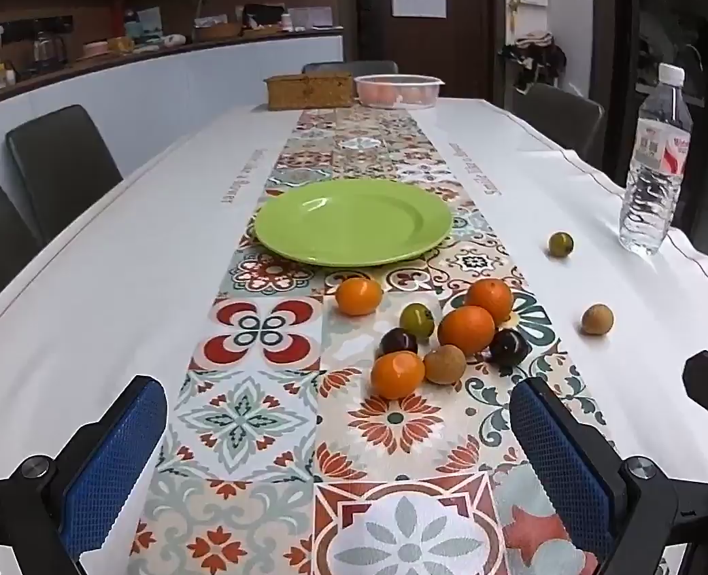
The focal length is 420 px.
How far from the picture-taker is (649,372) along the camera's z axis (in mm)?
265

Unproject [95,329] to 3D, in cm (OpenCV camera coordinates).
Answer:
(-23.4, 4.2, 32.8)

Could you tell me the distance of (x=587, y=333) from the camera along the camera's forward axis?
12.18 inches

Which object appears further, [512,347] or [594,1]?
[594,1]

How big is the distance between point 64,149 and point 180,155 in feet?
1.647

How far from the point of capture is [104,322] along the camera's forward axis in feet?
1.103

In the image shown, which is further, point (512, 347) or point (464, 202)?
point (464, 202)

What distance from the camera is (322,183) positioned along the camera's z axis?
539mm

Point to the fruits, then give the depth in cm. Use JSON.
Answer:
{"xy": [417, 320], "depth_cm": 30.2}

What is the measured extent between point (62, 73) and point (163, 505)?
139.4cm

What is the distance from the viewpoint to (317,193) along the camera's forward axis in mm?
525

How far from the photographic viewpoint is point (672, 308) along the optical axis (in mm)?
327

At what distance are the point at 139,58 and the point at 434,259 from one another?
1734 mm

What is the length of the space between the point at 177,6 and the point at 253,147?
1.878 meters

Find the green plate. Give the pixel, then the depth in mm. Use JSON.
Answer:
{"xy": [352, 221], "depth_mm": 479}

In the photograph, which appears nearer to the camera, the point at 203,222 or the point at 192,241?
the point at 192,241

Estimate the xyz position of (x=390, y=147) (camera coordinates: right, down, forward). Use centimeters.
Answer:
(6.9, -26.2, 75.4)

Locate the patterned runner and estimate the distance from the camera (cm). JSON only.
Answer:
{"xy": [275, 411], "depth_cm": 26.2}

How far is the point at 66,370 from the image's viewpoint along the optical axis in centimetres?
28.1

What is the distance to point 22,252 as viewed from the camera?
69.5 centimetres
